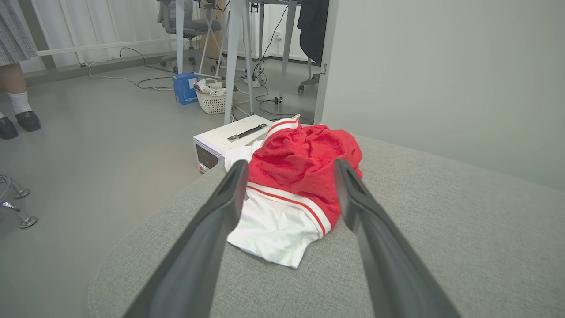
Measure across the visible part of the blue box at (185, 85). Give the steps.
Actual size ~ 20.6 cm
Endpoints: (183, 73), (188, 103)
Size in the image = sqrt((188 - 183)**2 + (103 - 73)**2) = 30 px
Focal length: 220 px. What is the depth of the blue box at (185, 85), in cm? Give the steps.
Depth = focal length * actual size / size in the image = 220 * 20.6 / 30 = 151.1 cm
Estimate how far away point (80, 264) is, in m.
0.583
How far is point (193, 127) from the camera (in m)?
1.271
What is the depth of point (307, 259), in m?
0.229
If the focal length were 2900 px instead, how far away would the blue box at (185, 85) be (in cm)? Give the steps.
Depth = focal length * actual size / size in the image = 2900 * 20.6 / 30 = 1991.3 cm
